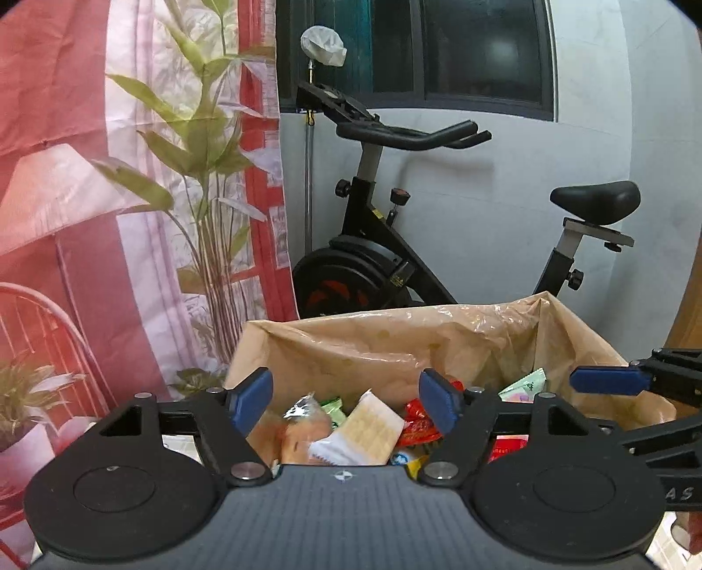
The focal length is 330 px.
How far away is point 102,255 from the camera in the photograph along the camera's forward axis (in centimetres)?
40.5

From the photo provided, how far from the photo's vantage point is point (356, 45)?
1263mm

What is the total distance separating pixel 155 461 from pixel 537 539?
0.08 metres

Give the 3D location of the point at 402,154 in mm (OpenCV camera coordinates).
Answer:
(216, -565, 1196)

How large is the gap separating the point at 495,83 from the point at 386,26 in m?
0.61

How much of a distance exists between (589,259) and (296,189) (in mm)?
1238

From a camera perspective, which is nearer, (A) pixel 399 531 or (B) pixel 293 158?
(A) pixel 399 531

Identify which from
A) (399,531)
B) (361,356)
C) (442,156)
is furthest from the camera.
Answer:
(442,156)

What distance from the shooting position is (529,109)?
0.91 m

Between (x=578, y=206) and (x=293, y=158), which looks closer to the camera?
(x=578, y=206)

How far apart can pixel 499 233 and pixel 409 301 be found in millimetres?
428

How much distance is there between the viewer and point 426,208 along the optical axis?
4.016 ft

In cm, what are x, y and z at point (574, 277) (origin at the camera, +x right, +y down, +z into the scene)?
(64.0, -5.7, 76.3)

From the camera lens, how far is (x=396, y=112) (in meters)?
1.11

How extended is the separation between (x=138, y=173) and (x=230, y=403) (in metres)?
0.50

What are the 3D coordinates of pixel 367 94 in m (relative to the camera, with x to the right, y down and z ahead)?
(0.089, -0.927, 1.284)

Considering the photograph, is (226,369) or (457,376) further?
(226,369)

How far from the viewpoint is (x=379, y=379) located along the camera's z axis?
12.38 inches

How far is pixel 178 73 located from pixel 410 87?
1.10 meters

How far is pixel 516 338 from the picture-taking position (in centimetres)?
30.5

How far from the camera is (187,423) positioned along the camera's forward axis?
0.09m

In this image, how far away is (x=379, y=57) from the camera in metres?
1.23

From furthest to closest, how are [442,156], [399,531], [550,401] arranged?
1. [442,156]
2. [550,401]
3. [399,531]
